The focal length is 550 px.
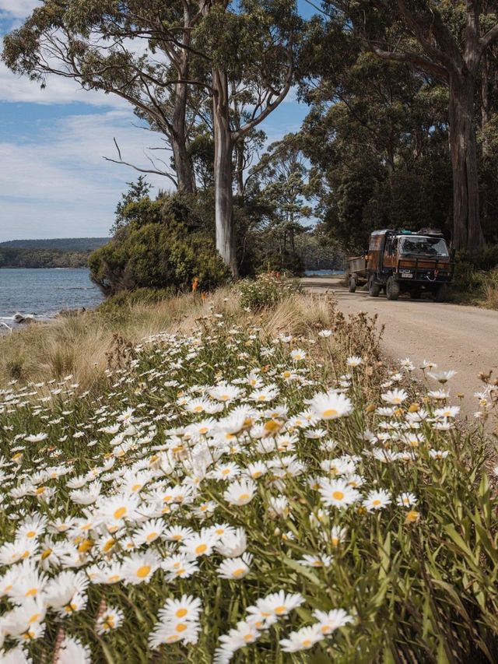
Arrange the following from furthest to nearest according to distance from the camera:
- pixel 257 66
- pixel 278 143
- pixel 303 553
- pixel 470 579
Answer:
pixel 278 143 > pixel 257 66 > pixel 470 579 > pixel 303 553

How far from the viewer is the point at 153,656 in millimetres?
1320

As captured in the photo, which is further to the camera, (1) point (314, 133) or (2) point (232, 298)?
(1) point (314, 133)

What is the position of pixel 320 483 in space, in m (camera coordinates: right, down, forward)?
(0.20, 0.43, 1.53)

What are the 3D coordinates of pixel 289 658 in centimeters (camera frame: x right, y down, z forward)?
(10, 84, 141)

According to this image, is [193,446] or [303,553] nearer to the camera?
[303,553]

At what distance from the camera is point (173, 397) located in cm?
478

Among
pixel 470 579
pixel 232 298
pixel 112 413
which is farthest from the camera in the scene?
pixel 232 298

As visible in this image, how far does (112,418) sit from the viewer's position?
16.5 feet

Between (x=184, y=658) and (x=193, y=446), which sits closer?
(x=184, y=658)

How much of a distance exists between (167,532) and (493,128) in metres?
30.4

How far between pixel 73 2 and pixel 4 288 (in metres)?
46.0

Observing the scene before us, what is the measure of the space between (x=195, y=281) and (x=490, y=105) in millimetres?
24236

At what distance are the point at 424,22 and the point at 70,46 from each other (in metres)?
12.9

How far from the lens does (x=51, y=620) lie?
175cm

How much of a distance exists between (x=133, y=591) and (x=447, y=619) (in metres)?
0.91

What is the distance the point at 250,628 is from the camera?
45.3 inches

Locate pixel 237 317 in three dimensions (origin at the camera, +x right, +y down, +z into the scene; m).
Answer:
(-0.20, -0.26, 9.46)

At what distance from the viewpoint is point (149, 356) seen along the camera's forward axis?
6660 mm

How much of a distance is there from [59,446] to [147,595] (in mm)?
3445

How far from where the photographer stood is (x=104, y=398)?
19.7 feet

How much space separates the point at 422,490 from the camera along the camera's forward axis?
2180 millimetres

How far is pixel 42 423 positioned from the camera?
543 cm
